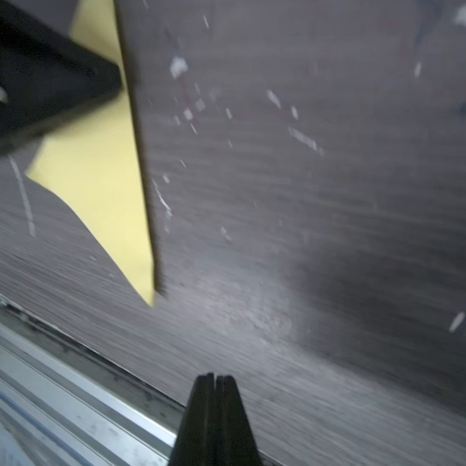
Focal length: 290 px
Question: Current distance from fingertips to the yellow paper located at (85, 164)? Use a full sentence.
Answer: The separation between the fingertips and the yellow paper located at (85, 164) measures 16.7 cm.

